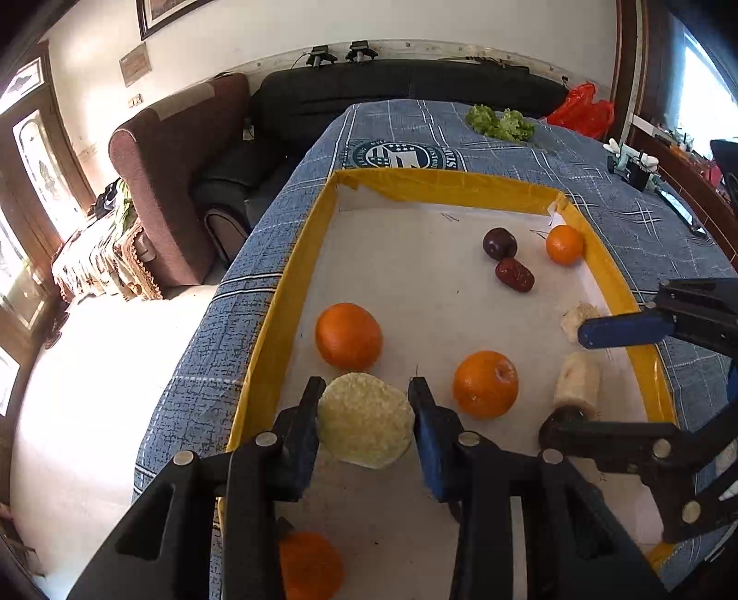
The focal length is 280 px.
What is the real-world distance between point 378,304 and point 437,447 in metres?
0.120

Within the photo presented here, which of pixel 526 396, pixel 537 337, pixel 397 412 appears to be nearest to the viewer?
pixel 397 412

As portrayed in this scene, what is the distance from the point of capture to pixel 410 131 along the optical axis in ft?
1.361

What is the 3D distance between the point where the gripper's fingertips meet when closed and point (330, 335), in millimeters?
31

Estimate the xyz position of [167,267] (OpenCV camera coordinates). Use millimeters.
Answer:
(-1020, -218, 1167)

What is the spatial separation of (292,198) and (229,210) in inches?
40.22

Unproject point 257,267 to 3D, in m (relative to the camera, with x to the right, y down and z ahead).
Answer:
(-0.088, -0.034, 0.213)

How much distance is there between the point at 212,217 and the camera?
1127 millimetres

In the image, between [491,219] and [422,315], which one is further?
[491,219]

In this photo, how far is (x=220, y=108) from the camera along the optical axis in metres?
1.023

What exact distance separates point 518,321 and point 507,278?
33 mm

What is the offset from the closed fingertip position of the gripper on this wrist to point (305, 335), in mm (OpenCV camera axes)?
(-38, -20, 39)

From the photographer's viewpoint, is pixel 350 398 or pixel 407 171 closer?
pixel 350 398

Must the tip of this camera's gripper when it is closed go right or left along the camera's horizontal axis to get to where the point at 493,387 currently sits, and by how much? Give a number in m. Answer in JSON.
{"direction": "right", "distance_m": 0.059}

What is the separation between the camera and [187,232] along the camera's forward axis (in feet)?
3.573

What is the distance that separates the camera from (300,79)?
3.546 ft

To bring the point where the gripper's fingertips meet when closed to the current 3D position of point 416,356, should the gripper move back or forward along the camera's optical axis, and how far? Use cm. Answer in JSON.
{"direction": "forward", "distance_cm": 3.3}

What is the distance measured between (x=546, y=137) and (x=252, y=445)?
711mm

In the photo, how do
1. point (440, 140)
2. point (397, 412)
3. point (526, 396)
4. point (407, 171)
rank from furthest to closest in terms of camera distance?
point (440, 140) → point (407, 171) → point (526, 396) → point (397, 412)

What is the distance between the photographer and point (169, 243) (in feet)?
3.412

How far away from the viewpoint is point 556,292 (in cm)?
18.9

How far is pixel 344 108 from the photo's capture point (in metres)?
1.173

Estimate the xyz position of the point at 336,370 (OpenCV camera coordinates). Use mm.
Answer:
(-18, 34, 157)

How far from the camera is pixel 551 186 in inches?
11.29

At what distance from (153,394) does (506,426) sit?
1333 mm

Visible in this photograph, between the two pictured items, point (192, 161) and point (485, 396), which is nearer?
point (485, 396)

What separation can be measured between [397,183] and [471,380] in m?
0.193
